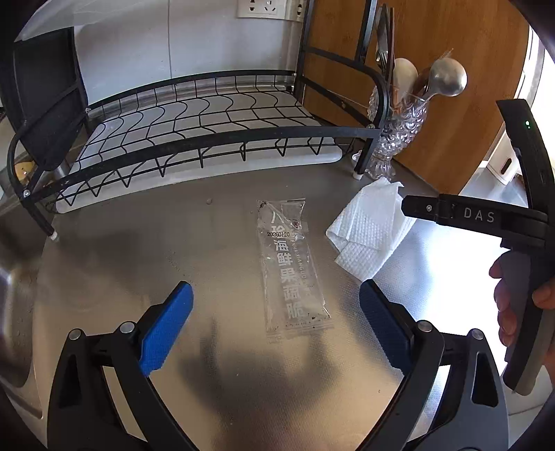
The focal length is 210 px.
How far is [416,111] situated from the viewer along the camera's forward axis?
7.30 inches

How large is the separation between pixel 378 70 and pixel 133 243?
0.33 meters

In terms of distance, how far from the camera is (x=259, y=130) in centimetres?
15.8

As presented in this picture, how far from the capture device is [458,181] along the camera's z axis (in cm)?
23.6

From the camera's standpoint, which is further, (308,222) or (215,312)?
(308,222)

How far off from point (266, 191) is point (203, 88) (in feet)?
0.83

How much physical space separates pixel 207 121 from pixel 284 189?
5.44 inches

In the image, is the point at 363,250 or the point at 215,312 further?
the point at 363,250

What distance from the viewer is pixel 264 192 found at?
0.23 meters

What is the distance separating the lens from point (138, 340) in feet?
0.20

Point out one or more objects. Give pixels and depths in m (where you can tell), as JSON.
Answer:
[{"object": "black wire dish rack", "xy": [208, 131]}, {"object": "crumpled white paper towel", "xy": [370, 228], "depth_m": 0.204}, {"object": "clear plastic snack wrapper", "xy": [290, 267]}]

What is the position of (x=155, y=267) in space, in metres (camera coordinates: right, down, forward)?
(-0.105, 0.039, 0.161)

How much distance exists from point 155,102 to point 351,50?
336mm

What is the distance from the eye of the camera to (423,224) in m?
0.23

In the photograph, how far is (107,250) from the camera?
16.1cm

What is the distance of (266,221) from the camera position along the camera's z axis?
202 millimetres

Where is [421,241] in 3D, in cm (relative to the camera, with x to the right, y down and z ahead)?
(17.0, 2.2, 21.1)
